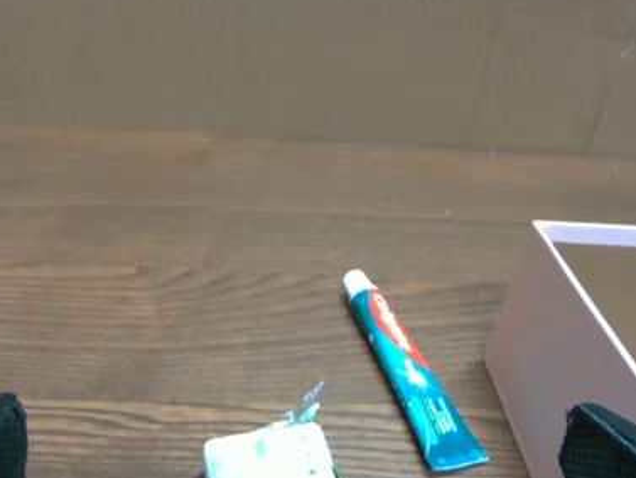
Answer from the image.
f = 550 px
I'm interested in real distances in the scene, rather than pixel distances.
Prompt: Distance between pixel (285, 446) and pixel (156, 5) please
Use a full sentence.
Response: Between pixel (285, 446) and pixel (156, 5), the distance is 44.1 centimeters.

Prompt: What's the 3D distance pixel (555, 414) to pixel (140, 107)? Use a full sentence.
Response: The distance separating pixel (555, 414) and pixel (140, 107) is roughly 48.9 centimeters.

Prompt: In this picture, how far from the camera is pixel (22, 154)? Use a full sentence.
Response: From the lens, pixel (22, 154) is about 51.7 centimeters away.

Prompt: Depth to pixel (140, 328), please. Use a full sentence.
Response: From the viewpoint of this photo, pixel (140, 328) is 34.0 centimeters away.

